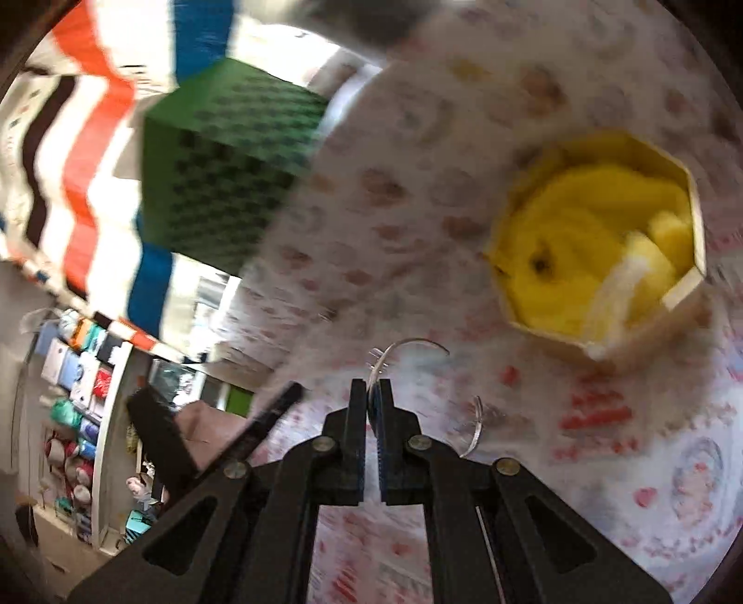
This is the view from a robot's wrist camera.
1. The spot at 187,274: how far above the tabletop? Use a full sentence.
The spot at 187,274 is 21.2 cm above the tabletop.
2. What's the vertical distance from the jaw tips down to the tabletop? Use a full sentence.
The fingertips are 7.2 cm off the tabletop.
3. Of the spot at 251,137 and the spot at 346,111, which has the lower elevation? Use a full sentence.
The one that's lower is the spot at 346,111.
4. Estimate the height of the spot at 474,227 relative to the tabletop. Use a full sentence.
Relative to the tabletop, the height of the spot at 474,227 is 0.0 cm.
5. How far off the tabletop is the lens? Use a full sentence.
The camera is 14.9 cm above the tabletop.
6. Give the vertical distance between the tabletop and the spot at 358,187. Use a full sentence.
The spot at 358,187 is 9.5 cm above the tabletop.
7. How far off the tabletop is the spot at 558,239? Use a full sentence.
Measured up from the tabletop, the spot at 558,239 is at 1.9 cm.
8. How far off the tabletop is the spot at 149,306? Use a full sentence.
The spot at 149,306 is 24.5 cm above the tabletop.
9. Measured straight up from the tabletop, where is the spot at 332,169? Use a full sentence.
Relative to the tabletop, the height of the spot at 332,169 is 12.0 cm.
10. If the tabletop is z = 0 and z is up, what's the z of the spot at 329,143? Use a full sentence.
Measured up from the tabletop, the spot at 329,143 is at 13.4 cm.
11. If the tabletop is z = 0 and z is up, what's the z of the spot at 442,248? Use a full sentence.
The spot at 442,248 is 0.0 cm above the tabletop.
